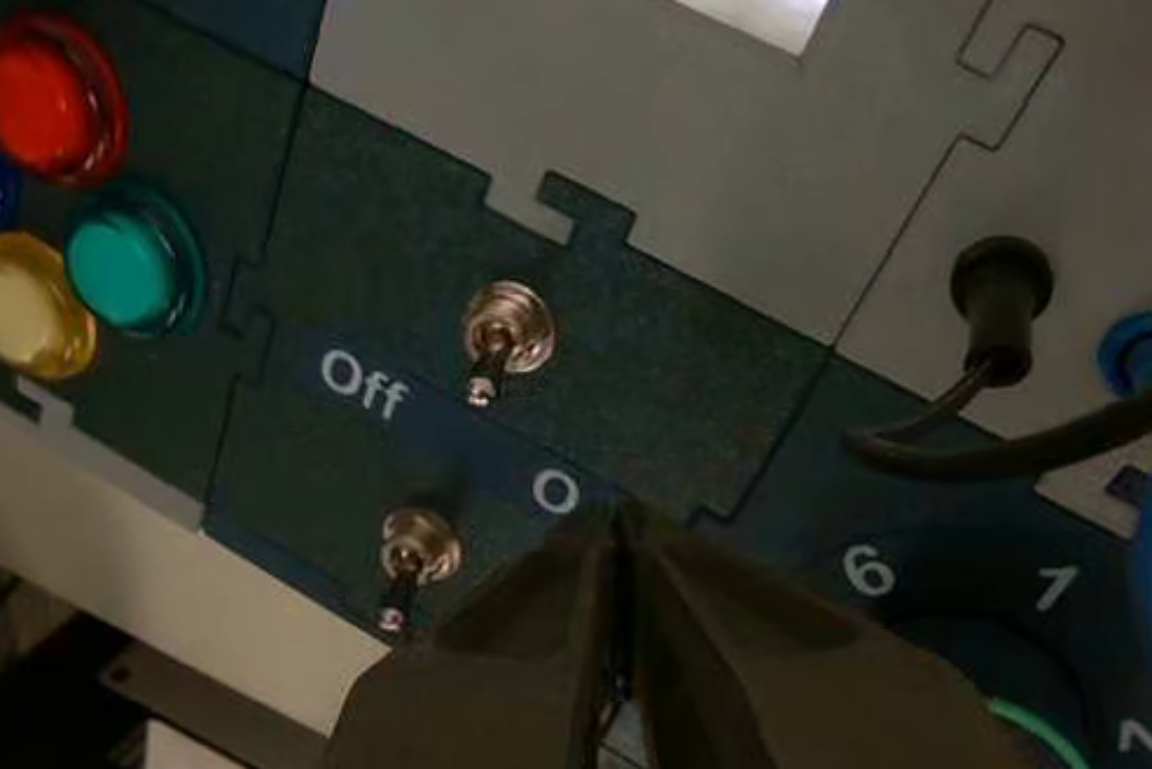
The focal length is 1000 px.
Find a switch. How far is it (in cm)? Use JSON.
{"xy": [510, 330], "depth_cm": 17.0}
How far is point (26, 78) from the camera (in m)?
0.182
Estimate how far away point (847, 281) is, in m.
0.152
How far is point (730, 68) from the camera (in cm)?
14.7
